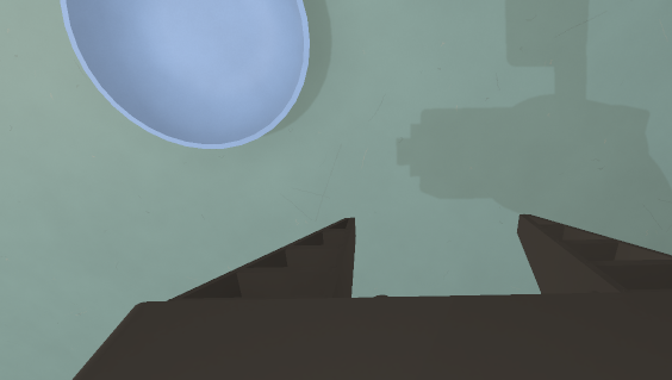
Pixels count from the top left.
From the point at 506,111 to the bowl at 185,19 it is 20.0 cm.
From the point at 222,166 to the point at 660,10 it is 28.7 cm.
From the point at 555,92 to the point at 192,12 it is 22.1 cm.
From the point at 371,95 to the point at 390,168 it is 5.1 cm.
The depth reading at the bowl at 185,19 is 23.3 cm.
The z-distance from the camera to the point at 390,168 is 25.9 cm.
